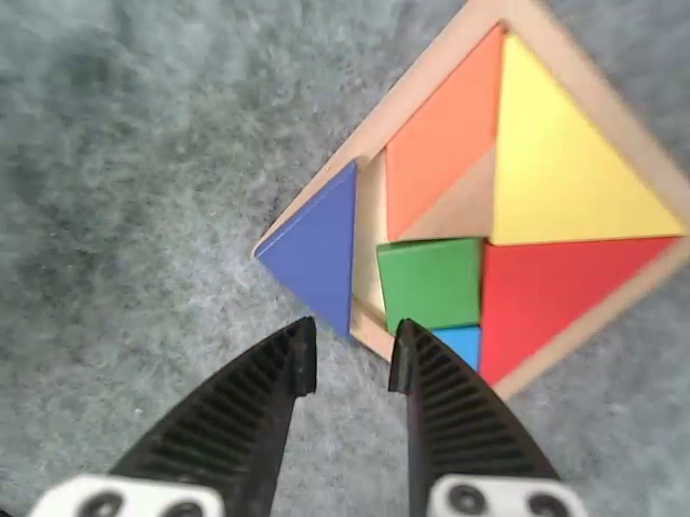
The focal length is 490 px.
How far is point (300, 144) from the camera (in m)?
0.17
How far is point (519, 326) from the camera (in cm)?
19.0
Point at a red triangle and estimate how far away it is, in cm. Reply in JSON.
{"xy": [540, 285], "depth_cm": 18.2}
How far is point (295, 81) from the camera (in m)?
0.16
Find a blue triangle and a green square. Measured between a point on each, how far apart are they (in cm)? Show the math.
Blue triangle: at (307, 253), depth ≈ 18.0 cm
Green square: at (429, 277), depth ≈ 18.2 cm
Gap in the image plane ≈ 4.6 cm
Depth gap = 18.2 - 18.0 = 0.2 cm
Total distance = √(gap in the image plane² + depth gap²) = √(4.6² + 0.2²) = 4.6 cm
